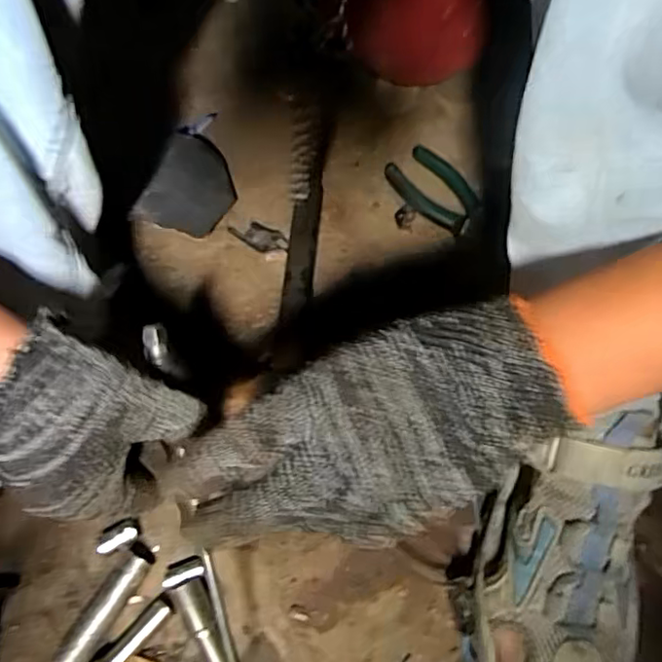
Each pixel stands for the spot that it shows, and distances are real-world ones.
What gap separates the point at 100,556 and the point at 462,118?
0.528 metres

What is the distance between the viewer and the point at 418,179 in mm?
603

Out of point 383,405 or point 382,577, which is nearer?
point 383,405

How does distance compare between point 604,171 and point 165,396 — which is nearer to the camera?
point 604,171

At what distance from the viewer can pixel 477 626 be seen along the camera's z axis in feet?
1.163

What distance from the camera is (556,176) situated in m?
0.239

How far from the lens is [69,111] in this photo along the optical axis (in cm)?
29.2

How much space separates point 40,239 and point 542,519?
327mm

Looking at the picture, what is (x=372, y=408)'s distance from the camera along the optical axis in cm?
23.1

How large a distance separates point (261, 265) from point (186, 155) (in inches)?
5.33

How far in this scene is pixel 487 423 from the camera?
24.0cm

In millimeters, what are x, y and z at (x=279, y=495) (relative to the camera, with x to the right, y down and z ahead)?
(-20, 63, 227)

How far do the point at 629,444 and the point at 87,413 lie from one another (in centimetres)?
29.1

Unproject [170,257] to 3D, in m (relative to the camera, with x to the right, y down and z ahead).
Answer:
(-0.146, -0.067, 0.541)

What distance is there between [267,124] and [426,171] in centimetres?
18.1

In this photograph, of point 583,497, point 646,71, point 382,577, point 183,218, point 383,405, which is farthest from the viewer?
point 183,218

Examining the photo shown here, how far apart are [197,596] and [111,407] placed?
175 mm

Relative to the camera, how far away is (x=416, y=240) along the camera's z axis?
55.1cm

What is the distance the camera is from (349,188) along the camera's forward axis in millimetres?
596

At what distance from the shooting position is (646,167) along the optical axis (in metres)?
0.220

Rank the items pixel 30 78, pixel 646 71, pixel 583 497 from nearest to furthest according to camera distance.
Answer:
pixel 646 71 < pixel 30 78 < pixel 583 497

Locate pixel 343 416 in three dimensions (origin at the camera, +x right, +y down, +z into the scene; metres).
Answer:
(0.005, 0.033, 0.231)

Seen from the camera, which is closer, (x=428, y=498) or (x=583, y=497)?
(x=428, y=498)
